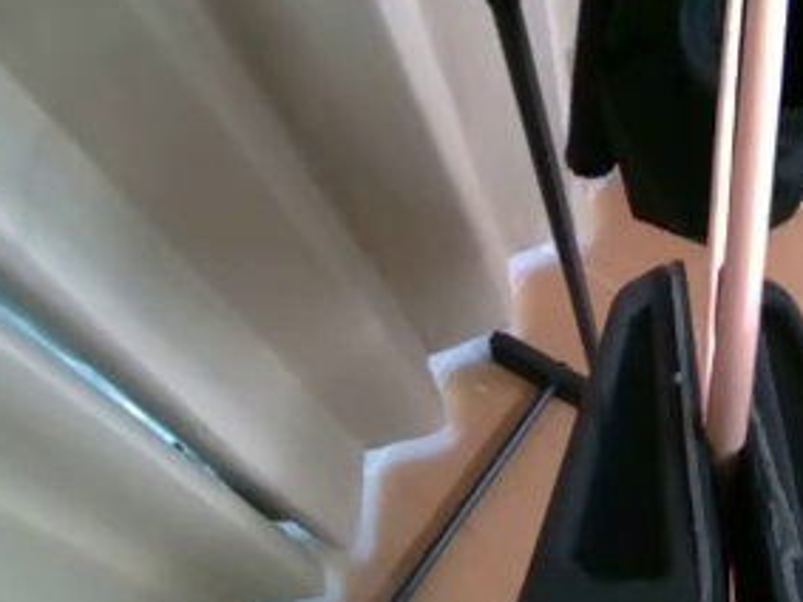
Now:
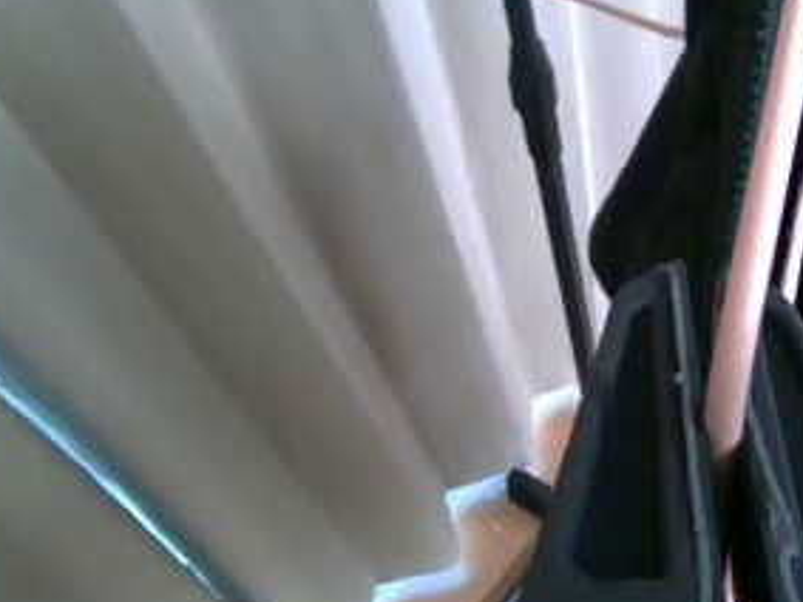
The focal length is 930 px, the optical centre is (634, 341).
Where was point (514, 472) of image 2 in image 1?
[496, 335]
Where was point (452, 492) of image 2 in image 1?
[435, 357]
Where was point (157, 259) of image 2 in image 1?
[103, 132]
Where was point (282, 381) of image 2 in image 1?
[250, 255]
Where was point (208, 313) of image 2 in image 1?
[164, 187]
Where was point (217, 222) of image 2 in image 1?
[161, 90]
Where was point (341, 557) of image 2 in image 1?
[330, 430]
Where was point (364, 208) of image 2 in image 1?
[319, 69]
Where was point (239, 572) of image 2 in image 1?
[226, 446]
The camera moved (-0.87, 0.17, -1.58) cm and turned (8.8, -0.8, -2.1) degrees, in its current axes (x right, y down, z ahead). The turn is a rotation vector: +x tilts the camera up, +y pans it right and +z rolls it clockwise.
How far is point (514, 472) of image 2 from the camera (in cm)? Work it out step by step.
In image 1: (496, 335)
Lens distortion: small
Without the rotation = (496, 335) rotated by (-8.8, 0.8, 2.1) degrees = (506, 474)
Disparity in x = 506 - 514 = -8 px, too small to triangulate
Depth by eye ≈ 138.2 cm
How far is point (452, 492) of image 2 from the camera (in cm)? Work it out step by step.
In image 1: (435, 357)
Lens distortion: small
Without the rotation = (435, 357) rotated by (-8.8, 0.8, 2.1) degrees = (443, 494)
Disparity in x = 443 - 452 = -9 px, too small to triangulate
Depth by eye ≈ 137.5 cm
